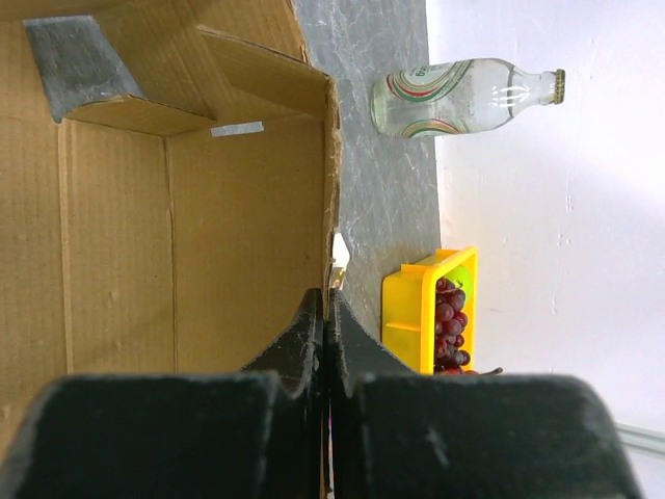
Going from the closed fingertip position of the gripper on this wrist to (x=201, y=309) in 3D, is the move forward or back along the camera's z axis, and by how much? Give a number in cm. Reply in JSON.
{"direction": "forward", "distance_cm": 5.0}

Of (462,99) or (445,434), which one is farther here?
(462,99)

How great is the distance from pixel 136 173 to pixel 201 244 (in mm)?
44

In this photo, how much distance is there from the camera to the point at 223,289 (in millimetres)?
191

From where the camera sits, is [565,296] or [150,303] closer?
[150,303]

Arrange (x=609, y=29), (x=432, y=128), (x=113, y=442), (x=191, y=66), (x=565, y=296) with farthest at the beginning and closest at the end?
(x=565, y=296) > (x=609, y=29) > (x=432, y=128) > (x=191, y=66) > (x=113, y=442)

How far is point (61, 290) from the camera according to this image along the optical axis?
0.530 feet

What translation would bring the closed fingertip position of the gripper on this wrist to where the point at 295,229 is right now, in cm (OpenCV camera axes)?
(-1.2, -2.7, 1.5)

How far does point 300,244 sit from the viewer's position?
164mm

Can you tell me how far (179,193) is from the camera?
198mm

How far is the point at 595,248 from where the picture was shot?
23.39 inches

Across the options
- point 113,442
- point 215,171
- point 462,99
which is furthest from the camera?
point 462,99

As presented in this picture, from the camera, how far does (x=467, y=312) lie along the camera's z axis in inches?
24.09

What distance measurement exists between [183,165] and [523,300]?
0.641 meters

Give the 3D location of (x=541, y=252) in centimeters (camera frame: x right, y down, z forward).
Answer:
(33.1, 0.3, 63.2)

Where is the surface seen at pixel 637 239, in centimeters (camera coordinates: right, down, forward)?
(43.0, -1.5, 56.3)

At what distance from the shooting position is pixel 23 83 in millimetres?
146

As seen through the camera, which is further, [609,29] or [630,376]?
[630,376]

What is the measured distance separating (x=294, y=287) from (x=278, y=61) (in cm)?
8.5

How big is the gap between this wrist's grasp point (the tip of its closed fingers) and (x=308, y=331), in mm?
46

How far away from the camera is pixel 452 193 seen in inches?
25.84

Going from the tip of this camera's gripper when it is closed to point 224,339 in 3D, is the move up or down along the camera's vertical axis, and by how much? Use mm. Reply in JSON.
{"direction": "down", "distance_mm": 24}

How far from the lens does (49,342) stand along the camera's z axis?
15.9cm

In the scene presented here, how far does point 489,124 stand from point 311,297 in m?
0.303

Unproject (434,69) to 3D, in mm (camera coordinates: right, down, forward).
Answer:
(95, -165, 369)

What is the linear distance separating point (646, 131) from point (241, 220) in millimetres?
562
